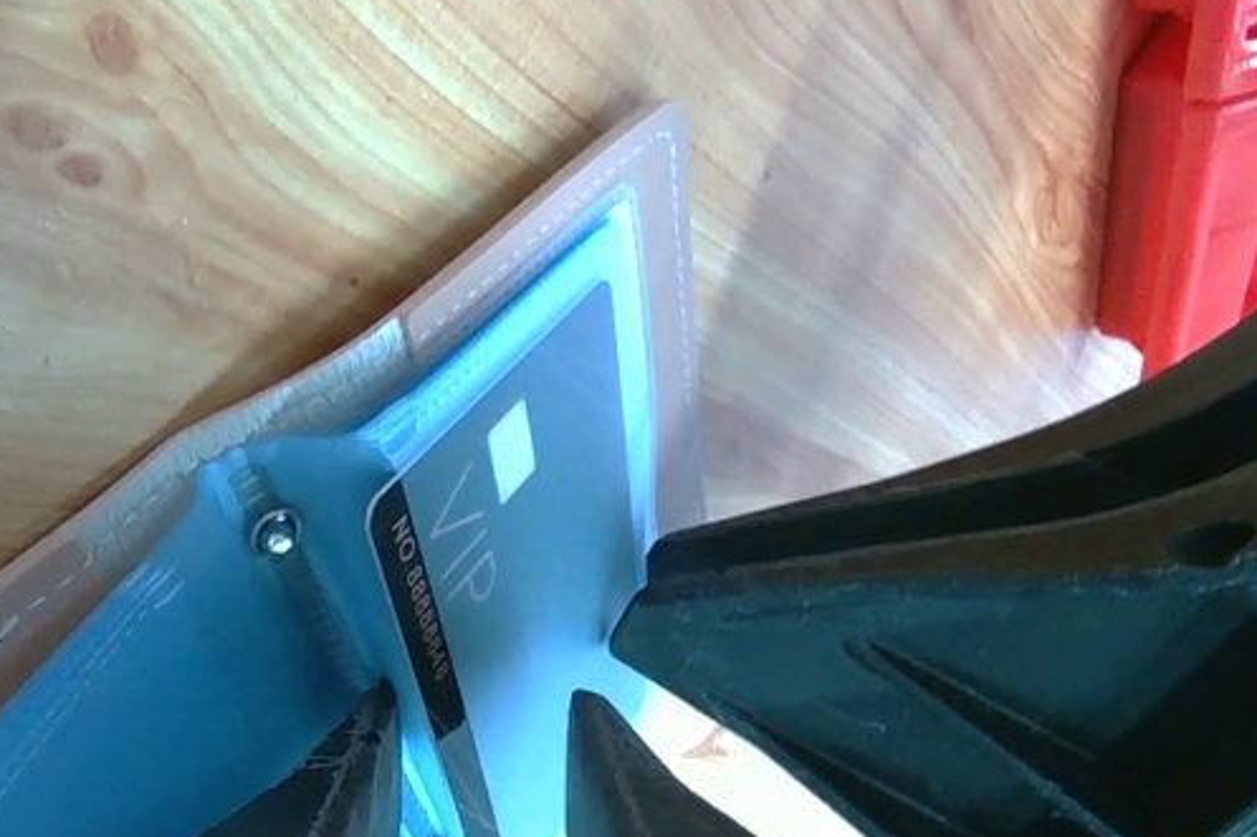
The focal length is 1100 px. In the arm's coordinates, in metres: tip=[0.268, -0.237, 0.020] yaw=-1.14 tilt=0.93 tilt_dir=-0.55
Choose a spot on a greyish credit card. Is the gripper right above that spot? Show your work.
Greyish credit card: at (504, 519)
Spot straight below the gripper: (478, 709)
Offset right in the picture: about 0.005 m
Offset up in the picture: about 0.026 m
Picture right, in the arm's axes = (cos(yaw), sin(yaw)) = (cos(-1.14), sin(-1.14)) = (0.418, -0.909)
Picture up, in the arm's axes = (-sin(yaw), cos(yaw)) = (0.909, 0.418)
Move = offset right * picture right + offset up * picture up = 0.005 * (0.418, -0.909) + 0.026 * (0.909, 0.418) = (0.026, 0.006) m
New position = tip + move = (0.268, -0.237) + (0.026, 0.006) = (0.294, -0.231) m
Distance to move = sqrt(0.026^2 + 0.006^2) = 0.027 m
Lined up (within 0.02 m)? 0.027 >= 0.02, so no
